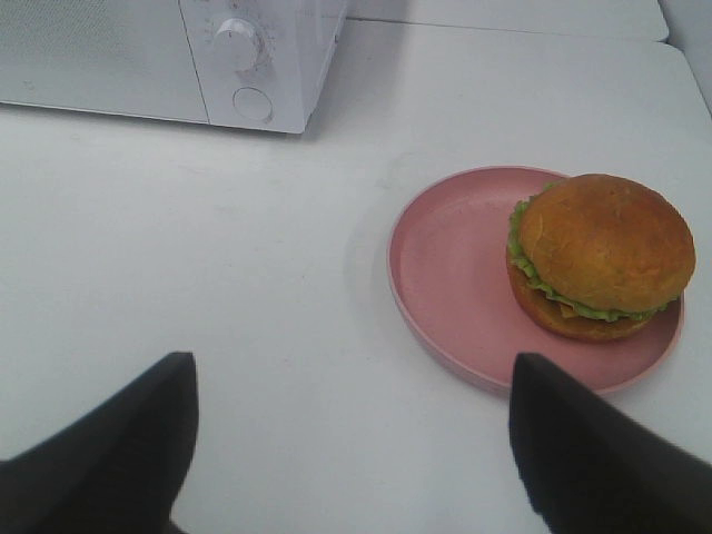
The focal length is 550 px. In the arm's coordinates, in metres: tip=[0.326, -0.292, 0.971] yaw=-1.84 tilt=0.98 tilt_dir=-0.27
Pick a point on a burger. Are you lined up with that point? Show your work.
Burger: pixel (601, 255)
Going straight down, the gripper lands: below the picture
Offset right in the picture ≈ 0.152 m
Offset up in the picture ≈ 0.145 m
Picture right, in the arm's axes = (cos(yaw), sin(yaw)) = (cos(-1.84), sin(-1.84)) = (-0.266, -0.964)
Picture up, in the arm's axes = (-sin(yaw), cos(yaw)) = (0.964, -0.266)
Move = offset right · picture right + offset up · picture up = 0.152 · (-0.266, -0.964) + 0.145 · (0.964, -0.266) = (0.099, -0.185) m
New position = tip + move = (0.326, -0.292) + (0.099, -0.185) = (0.425, -0.477) m
Length of the move = √(0.099² + (-0.185)²) = 0.210 m
Lined up (within 0.02 m)? 0.210 ≥ 0.02, so no
